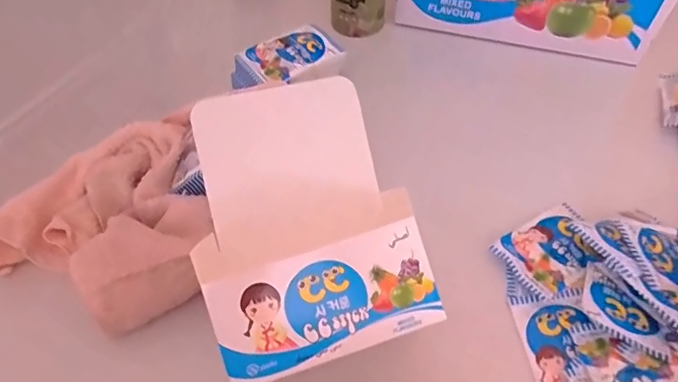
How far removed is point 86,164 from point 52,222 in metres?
0.06

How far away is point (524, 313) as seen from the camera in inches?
15.88

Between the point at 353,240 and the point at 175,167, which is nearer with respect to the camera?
the point at 353,240

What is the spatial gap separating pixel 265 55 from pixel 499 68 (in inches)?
11.57

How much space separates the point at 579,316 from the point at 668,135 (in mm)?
259

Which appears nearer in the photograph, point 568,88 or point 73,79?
point 73,79

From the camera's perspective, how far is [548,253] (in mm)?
427

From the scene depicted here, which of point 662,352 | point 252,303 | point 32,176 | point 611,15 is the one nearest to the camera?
point 252,303

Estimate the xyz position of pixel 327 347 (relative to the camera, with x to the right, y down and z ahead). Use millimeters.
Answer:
(-7, 96, 303)

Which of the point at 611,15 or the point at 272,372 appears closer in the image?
the point at 272,372

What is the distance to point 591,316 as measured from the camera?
377mm

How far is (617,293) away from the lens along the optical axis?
1.289 feet

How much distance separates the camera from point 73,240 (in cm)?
42.1

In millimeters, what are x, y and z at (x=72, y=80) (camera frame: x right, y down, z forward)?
(-209, -87, 388)

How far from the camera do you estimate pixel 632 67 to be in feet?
1.90

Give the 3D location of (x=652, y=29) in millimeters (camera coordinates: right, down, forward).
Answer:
(349, -180, 550)

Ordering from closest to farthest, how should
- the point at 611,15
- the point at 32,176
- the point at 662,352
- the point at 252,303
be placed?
the point at 252,303 → the point at 662,352 → the point at 32,176 → the point at 611,15

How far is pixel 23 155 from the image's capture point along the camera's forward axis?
386mm

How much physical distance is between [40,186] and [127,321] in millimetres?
139

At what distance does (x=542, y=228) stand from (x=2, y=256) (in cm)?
46.1

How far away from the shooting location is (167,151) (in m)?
0.46

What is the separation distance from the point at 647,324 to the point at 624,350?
2.9cm

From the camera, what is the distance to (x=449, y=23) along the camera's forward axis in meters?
0.61
